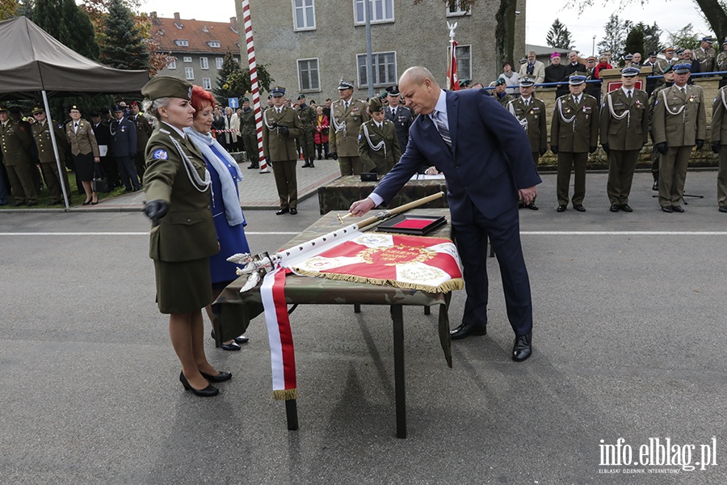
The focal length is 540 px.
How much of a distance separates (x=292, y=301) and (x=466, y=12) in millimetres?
28118

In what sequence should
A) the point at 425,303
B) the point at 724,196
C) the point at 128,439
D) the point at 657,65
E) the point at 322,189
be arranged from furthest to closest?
the point at 657,65 > the point at 724,196 > the point at 322,189 > the point at 128,439 > the point at 425,303

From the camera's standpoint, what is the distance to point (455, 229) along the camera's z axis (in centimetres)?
391

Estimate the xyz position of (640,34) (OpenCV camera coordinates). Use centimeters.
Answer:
(1530, -1147, 2980)

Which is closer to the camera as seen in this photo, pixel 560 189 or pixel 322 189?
pixel 322 189

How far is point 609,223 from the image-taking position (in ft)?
25.3

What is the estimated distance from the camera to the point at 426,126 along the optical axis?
3729 mm

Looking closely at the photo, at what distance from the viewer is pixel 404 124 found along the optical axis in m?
10.6

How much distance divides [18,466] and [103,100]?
753 inches

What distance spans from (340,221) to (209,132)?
3.87ft

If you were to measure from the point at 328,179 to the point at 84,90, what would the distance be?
18.8ft

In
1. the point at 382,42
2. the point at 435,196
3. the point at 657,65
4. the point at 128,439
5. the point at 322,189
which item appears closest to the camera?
the point at 128,439

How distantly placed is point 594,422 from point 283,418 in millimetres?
1756

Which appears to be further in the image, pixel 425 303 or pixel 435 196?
pixel 435 196

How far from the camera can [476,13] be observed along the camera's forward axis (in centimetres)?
2912

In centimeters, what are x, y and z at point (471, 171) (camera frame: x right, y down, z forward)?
(71, -47, 358)

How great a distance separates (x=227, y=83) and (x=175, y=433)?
1936 centimetres

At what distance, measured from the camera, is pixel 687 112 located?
8062 mm

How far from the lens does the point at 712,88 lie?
12203 mm

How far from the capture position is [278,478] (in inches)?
105

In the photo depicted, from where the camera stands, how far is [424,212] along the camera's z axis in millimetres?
4457

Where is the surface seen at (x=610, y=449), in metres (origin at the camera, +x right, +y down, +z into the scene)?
(1.25, 1.05, 2.75)

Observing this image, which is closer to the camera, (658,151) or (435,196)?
(435,196)
